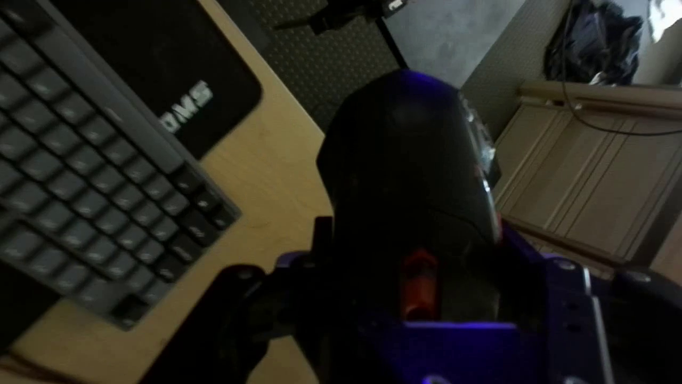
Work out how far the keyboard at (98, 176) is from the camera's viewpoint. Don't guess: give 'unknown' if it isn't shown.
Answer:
Relative to the camera, the keyboard at (98, 176) sits at a depth of 10.5 in.
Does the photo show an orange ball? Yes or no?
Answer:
No.
